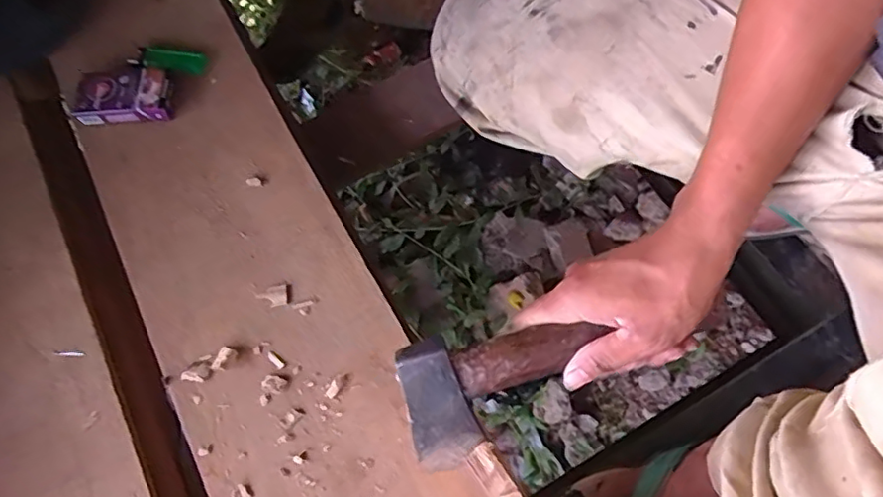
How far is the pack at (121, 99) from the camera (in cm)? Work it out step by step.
Edges: (74, 97), (169, 91)
Actual size ~ 9.7 cm
Size in the image = sqrt((169 - 74)**2 + (97 - 91)**2) = 95 px
Focal length ~ 590 px
Distance from the camera = focal length * actual size / size in the image = 590 * 9.7 / 95 = 60.2 cm
